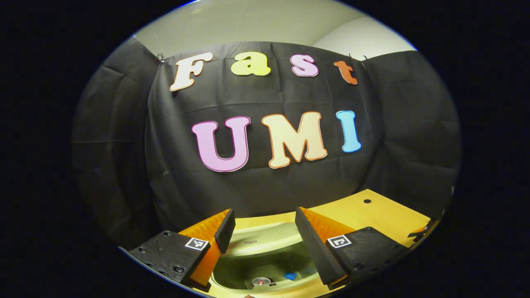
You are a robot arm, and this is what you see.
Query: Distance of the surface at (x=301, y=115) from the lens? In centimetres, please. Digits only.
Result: 66.2
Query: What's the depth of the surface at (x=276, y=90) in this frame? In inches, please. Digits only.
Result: 25.1
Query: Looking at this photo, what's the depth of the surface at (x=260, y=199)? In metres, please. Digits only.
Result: 0.667
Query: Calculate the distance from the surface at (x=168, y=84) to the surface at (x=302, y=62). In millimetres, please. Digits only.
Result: 865
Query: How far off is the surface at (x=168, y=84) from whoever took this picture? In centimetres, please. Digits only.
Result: 54.1
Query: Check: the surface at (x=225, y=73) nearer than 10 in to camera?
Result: no
